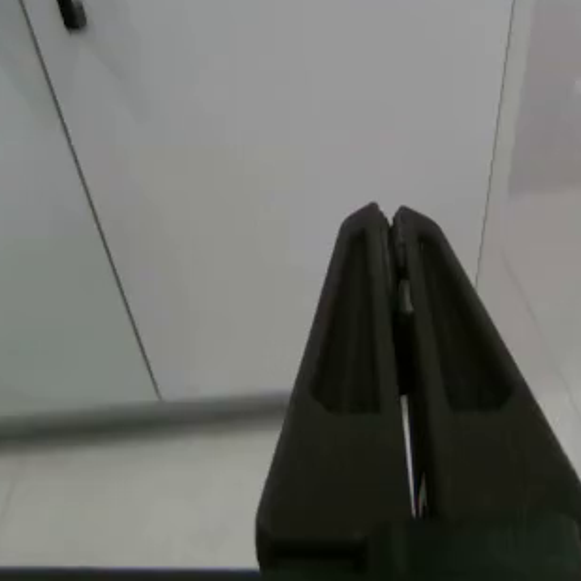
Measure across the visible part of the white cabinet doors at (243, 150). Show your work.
Physical span ~ 37.2 cm
Opposite edges: (78, 150), (491, 150)
Span in the image = 491 - 78 = 413 px
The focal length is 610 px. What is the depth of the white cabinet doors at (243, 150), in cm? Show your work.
Depth = focal length * physical span / span in the image = 610 * 37.2 / 413 = 54.9 cm
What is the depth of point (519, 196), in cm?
117.5
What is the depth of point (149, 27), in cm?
48.0
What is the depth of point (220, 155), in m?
0.554
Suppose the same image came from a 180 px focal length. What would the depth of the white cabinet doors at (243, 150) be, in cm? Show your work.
Depth = focal length * physical span / span in the image = 180 * 37.2 / 413 = 16.2 cm
